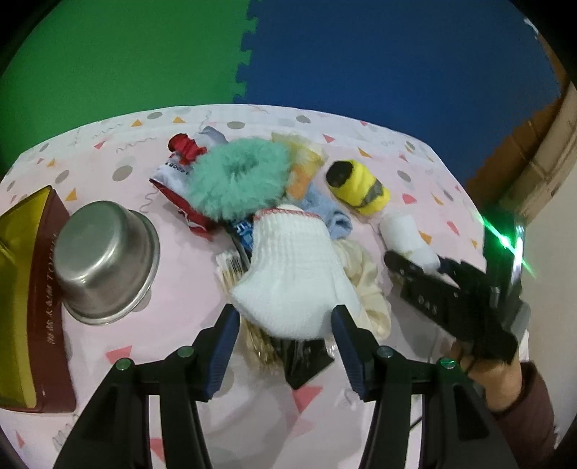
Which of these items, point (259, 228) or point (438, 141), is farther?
point (438, 141)

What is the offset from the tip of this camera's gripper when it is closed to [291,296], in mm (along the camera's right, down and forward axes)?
(4, -9, -13)

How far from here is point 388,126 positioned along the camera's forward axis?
492 mm

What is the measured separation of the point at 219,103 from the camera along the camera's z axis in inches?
15.17

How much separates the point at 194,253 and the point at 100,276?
91mm

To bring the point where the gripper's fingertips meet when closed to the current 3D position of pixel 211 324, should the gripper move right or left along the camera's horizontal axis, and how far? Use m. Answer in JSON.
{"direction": "left", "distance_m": 0.058}

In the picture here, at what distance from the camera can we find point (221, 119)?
335 mm

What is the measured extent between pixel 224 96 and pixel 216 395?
0.500m

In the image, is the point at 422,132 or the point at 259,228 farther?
the point at 422,132

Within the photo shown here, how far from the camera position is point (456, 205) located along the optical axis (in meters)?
0.374

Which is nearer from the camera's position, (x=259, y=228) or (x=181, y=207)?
(x=259, y=228)

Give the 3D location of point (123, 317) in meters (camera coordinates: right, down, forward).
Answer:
(-0.137, 0.059, 0.145)

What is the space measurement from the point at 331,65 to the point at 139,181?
0.435 metres

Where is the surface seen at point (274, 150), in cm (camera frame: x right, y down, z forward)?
(-0.8, -8.1, 17.2)

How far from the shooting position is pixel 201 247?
0.198m

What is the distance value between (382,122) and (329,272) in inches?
21.42

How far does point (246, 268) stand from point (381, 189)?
0.592 feet

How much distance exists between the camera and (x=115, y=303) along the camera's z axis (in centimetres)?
14.2

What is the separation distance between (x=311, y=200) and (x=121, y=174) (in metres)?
0.251

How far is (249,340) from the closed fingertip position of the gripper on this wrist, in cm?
4.8

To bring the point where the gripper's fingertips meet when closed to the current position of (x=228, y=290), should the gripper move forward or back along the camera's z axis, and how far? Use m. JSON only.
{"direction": "forward", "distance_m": 0.044}

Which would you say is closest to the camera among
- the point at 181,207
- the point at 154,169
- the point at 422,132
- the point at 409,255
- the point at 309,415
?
the point at 309,415

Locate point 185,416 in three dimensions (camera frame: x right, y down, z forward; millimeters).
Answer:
(-28, 48, 45)

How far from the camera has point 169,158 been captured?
181 mm

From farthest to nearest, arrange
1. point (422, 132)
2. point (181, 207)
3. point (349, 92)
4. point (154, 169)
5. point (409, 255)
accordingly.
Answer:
point (422, 132)
point (349, 92)
point (154, 169)
point (409, 255)
point (181, 207)

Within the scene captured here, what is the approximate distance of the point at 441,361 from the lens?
6.3 cm

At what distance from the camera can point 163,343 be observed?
0.471 feet
